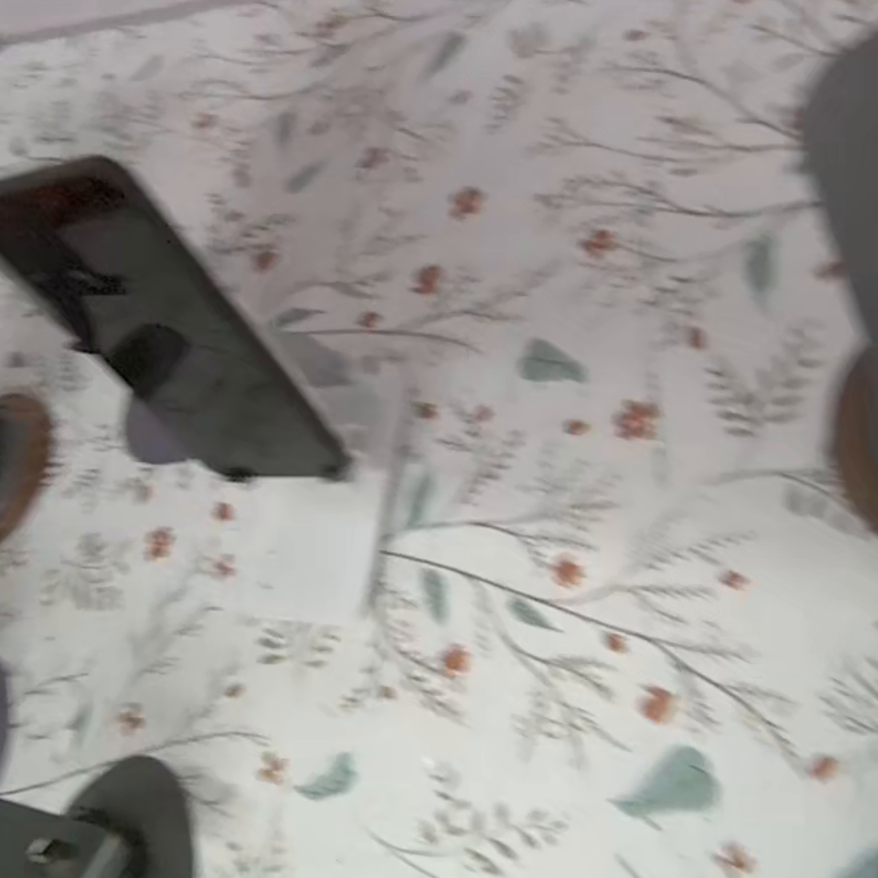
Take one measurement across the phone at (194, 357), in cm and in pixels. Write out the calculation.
True span ≈ 14.3 cm
Opposite edges: (25, 174), (304, 475)
Span in the image = √((304 − 25)² + (475 − 174)²) = 410 px
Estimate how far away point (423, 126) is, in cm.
44.9
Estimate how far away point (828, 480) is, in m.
0.30
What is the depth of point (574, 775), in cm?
30.1
